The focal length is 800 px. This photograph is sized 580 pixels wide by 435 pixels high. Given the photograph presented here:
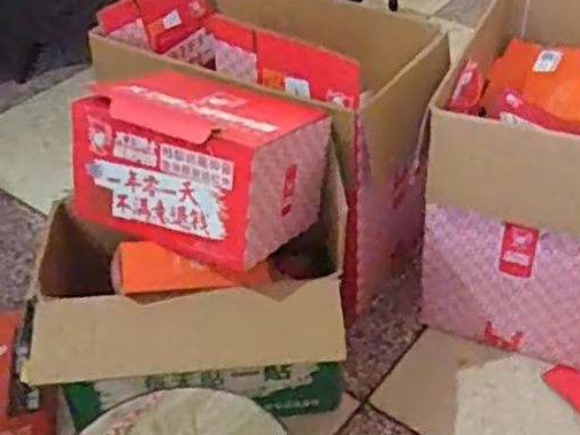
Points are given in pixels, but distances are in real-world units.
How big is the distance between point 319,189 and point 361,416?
384 millimetres

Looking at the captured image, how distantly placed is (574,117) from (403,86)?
30.1 centimetres

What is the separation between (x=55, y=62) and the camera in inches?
78.25

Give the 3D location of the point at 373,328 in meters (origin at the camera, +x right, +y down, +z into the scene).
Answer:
(0.143, 0.189, 1.369)

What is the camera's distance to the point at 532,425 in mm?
1234

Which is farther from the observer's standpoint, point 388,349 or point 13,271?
point 13,271

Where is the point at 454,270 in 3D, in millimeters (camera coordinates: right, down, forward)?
(266, 85, 1295)

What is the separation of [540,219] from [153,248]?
555mm

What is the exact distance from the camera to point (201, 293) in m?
1.04

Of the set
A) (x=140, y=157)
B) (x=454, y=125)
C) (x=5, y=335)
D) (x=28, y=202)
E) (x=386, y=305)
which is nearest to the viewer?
(x=140, y=157)

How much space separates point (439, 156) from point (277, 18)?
46.3 centimetres

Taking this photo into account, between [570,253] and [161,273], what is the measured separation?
597 millimetres

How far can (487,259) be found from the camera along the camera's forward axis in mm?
1253

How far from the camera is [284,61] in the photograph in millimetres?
1180

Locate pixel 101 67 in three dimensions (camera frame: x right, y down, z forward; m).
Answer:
(-0.302, -0.242, 1.295)

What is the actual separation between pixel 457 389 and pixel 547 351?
0.16 metres

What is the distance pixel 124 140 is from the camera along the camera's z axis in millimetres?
1004

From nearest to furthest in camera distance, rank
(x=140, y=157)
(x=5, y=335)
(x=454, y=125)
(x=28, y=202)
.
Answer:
1. (x=140, y=157)
2. (x=454, y=125)
3. (x=5, y=335)
4. (x=28, y=202)

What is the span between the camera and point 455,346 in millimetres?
1345

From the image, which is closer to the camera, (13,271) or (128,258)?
(128,258)

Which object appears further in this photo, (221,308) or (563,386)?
(563,386)

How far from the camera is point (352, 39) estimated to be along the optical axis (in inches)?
56.68

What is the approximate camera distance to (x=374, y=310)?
54.90 inches
